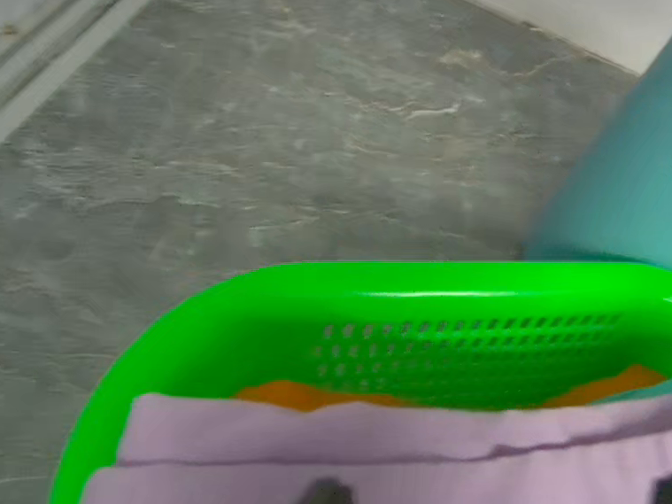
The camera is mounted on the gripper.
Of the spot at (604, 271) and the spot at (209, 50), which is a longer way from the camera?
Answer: the spot at (209, 50)
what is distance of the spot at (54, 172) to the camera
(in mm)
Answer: 353 millimeters
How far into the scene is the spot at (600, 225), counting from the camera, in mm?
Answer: 261 millimeters
